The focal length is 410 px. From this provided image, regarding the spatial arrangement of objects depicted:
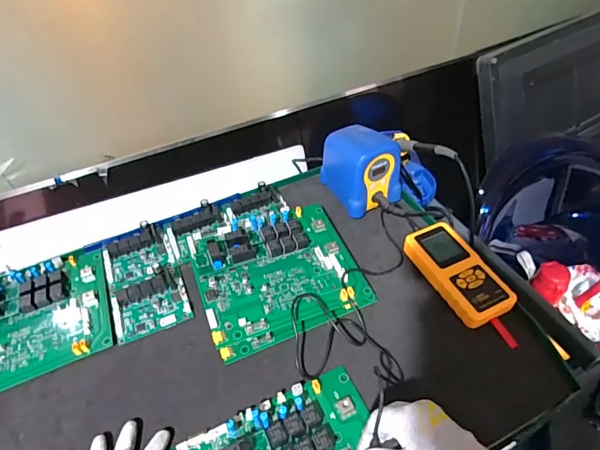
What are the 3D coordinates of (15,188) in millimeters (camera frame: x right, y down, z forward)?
(-591, -75, 848)

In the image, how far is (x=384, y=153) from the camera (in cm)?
56.8

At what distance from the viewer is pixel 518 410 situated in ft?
1.399

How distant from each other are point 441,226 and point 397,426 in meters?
0.292

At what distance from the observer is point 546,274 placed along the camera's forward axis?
2.683ft

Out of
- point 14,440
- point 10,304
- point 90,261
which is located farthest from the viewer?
point 90,261

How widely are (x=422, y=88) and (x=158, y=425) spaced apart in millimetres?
1137

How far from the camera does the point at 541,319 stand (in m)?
0.546

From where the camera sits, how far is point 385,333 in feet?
1.614

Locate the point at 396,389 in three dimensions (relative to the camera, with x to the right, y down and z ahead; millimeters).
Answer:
(106, 180, 448)

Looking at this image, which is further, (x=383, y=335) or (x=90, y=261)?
(x=90, y=261)

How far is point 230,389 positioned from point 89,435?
0.153 m

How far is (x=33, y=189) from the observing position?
0.861 meters

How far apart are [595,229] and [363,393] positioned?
2.645 ft

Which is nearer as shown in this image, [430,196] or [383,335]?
[383,335]

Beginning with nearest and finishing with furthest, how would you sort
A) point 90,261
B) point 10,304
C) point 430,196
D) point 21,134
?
1. point 10,304
2. point 90,261
3. point 430,196
4. point 21,134

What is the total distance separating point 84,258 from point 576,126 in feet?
3.799

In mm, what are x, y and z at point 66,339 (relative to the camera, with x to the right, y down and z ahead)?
(-289, 142, 505)

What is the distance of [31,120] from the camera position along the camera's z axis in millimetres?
834

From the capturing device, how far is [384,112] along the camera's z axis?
4.432 ft

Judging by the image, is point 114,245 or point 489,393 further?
point 114,245

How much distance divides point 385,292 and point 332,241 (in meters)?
0.097

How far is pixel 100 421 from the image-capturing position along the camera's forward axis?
444 mm
